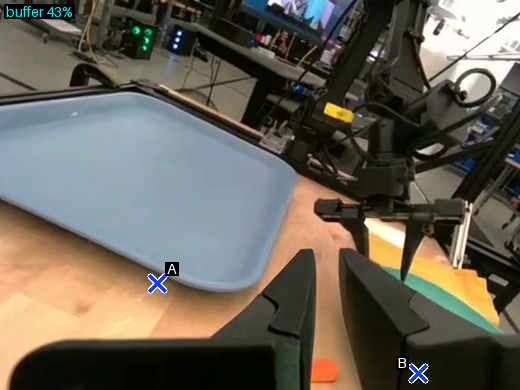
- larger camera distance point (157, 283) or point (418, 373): point (157, 283)
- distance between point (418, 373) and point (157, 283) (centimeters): 33.6
